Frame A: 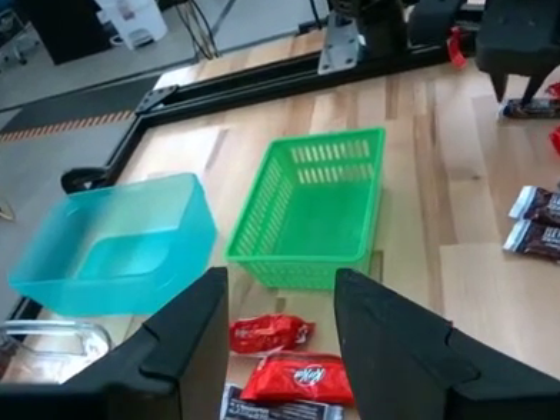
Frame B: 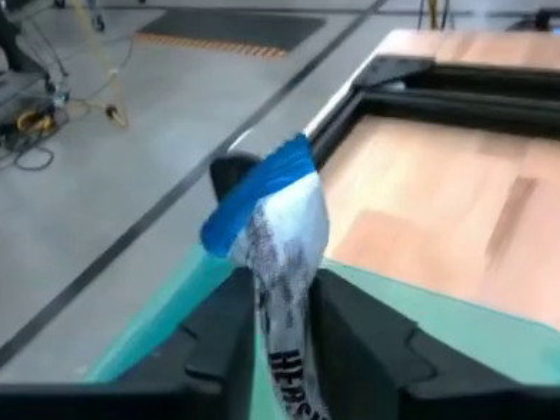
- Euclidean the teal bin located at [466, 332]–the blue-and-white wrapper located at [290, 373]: 5.3in.
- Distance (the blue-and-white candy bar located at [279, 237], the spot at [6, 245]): 80.5in.
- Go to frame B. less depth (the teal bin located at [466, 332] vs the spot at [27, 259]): The teal bin located at [466, 332].
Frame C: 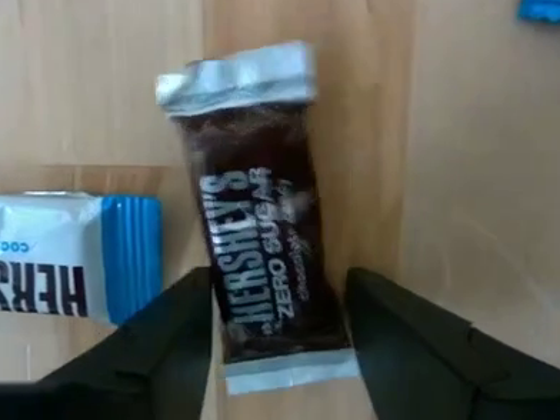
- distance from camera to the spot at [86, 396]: 1.4in.
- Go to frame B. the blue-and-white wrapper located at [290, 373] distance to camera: 4.0in.
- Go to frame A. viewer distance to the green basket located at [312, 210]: 17.8in.
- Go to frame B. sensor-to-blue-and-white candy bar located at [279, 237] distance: 3.9in.
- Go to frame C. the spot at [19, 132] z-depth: 3.9in.
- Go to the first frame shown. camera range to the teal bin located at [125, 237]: 20.5in.
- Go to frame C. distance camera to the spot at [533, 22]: 3.4in.
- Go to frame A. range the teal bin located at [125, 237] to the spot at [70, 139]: 107.4in.
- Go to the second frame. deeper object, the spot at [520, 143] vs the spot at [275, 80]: The spot at [275, 80].
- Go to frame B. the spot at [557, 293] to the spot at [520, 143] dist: 5.5in.
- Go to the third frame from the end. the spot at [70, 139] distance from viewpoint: 115.1in.
